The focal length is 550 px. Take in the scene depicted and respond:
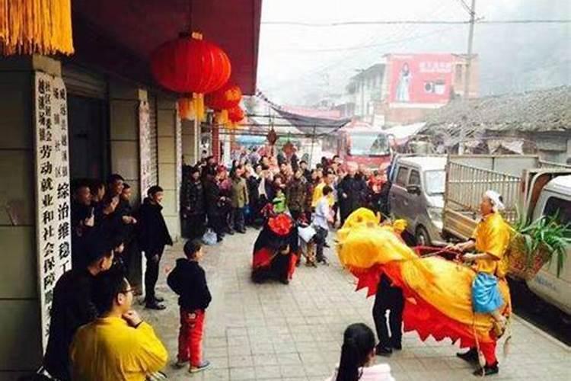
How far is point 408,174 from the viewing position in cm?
1236

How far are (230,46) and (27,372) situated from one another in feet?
15.2

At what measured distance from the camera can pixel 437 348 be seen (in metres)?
6.68

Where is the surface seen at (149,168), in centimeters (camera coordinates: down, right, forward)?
(-38, -238, 962)

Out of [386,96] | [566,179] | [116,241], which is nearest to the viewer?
[116,241]

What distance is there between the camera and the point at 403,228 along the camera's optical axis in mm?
6758

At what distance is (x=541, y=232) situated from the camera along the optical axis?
6.25 meters

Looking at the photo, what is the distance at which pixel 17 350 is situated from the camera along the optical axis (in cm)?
473

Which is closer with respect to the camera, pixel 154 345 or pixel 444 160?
pixel 154 345

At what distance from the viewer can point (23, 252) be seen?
4.71 m

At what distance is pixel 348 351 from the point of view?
124 inches

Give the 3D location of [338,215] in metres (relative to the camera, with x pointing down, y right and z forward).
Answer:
(0.67, 1.43, 14.83)

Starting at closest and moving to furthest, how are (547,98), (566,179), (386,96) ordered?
(566,179) → (547,98) → (386,96)

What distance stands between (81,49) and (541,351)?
6.23 metres

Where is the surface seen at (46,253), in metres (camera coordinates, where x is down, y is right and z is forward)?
(0.55, -2.11, 4.84)

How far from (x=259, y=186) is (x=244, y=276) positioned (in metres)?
4.77

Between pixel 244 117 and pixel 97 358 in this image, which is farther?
pixel 244 117

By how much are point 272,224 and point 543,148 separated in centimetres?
1462

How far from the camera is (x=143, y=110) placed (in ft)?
29.0

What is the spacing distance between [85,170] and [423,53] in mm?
47912

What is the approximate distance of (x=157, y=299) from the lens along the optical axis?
794 centimetres

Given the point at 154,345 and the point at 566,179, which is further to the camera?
the point at 566,179

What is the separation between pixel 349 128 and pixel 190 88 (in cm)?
2284
